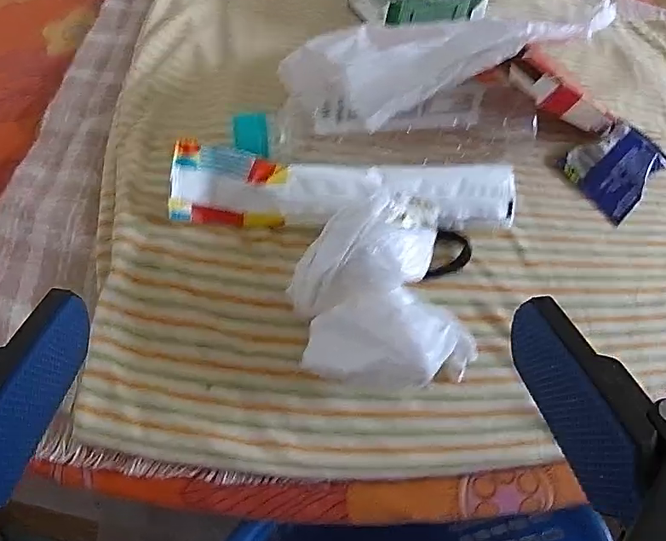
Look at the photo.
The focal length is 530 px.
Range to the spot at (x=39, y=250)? 25.7cm
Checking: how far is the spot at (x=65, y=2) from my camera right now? 39.2cm
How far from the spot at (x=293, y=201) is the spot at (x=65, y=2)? 32.6cm
